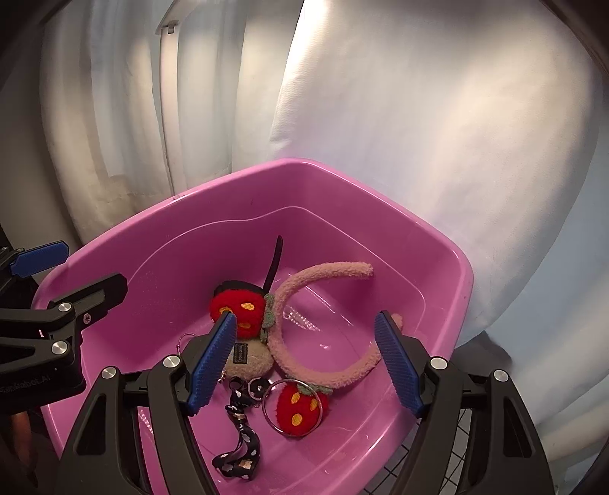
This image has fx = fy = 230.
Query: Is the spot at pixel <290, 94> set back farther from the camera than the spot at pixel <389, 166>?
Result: No.
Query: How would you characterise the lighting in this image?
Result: The lighting is uneven, with a bright area on the white fabric at the top and darker corners.
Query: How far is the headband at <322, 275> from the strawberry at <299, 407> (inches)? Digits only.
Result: 6.0
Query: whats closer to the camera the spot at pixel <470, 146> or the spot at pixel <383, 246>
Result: spot at pixel <470, 146>
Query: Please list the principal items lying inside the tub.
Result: Fuzzy pink headband, red plush pieces, metal ring, black patterned strap
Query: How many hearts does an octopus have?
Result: An octopus has three hearts.
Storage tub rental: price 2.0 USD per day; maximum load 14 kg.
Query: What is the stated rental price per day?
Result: 2.0 USD per day
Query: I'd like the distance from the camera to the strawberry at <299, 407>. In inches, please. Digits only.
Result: 8.5
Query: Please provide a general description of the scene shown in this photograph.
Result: A gripper with blue-padded fingers is positioned over a pink plastic tub containing a fuzzy pink headband, red plush pieces with yellow spots, a metal ring and a black patterned strap. White fabric hangs behind the tub, and part of a second gripper is visible at the left.
